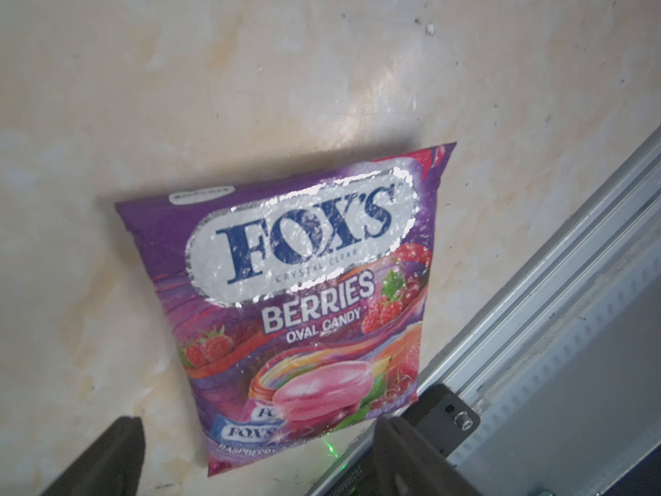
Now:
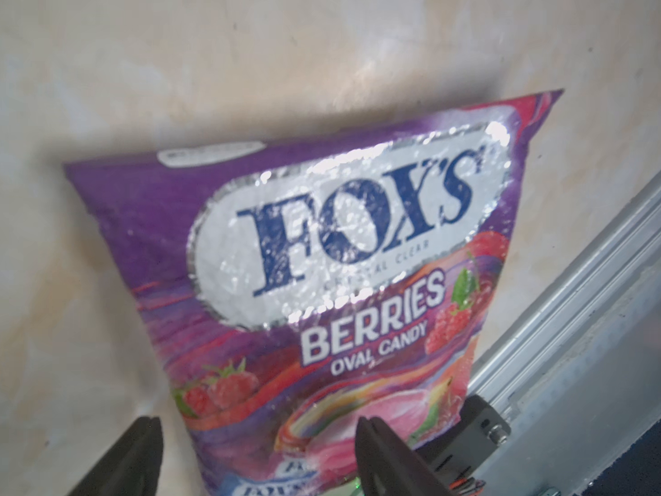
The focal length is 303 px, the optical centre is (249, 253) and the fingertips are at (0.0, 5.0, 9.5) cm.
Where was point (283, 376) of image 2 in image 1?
[251, 340]
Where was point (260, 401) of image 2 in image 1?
[236, 358]
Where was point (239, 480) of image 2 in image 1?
[225, 421]
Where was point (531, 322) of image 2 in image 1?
[486, 320]
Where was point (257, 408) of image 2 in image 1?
[234, 362]
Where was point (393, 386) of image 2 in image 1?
[338, 356]
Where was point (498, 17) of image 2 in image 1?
[409, 91]
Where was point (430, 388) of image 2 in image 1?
[371, 361]
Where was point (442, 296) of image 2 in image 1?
[373, 290]
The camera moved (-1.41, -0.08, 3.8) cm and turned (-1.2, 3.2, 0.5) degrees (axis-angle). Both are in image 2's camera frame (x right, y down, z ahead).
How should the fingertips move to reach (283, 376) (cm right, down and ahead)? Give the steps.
In image 1: (251, 340)
Lens distortion: small
Corrected for the turn = (251, 340) rotated by (1.2, -3.2, -0.5) degrees = (235, 333)
Parallax in x = 235 - 283 = -48 px
Pixels from centre = 235 - 249 = -14 px
Depth = (focal length × move right - pixels from centre × move ahead) / parallax = (303 × (-1.41) - (-14) × 3.8) / (-48) = (-427.23 - (-53.2)) / (-48) = -374.03 / (-48) = 7.8 cm
Right of the camera ≈ 0.8 cm
Down from the camera ≈ 3.0 cm
Offset = (right, down, depth) - fingertips = (0.8, 3.0, 7.8) - (0.0, 5.0, 9.5) = (0.8, -2.0, -1.7) cm
Between the fingers? no
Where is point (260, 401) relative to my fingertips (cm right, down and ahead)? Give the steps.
In image 1: (236, 358)
Lens distortion: small
Corrected for the turn = (236, 358) rotated by (1.2, -3.2, -0.5) degrees = (220, 352)
Parallax in y = 352 - 401 = -49 px
Pixels from centre = 352 - 253 = 99 px
Depth = (focal length × move down - pixels from centre × move ahead) / parallax = (303 × (-0.08) - 99 × 3.8) / (-49) = (-24.24 - 376.2) / (-49) = -400.44 / (-49) = 8.2 cm
Right of the camera ≈ 0.3 cm
Down from the camera ≈ 3.7 cm
Offset = (right, down, depth) - fingertips = (0.3, 3.7, 8.2) - (0.0, 5.0, 9.5) = (0.3, -1.3, -1.3) cm
Between the fingers? maybe
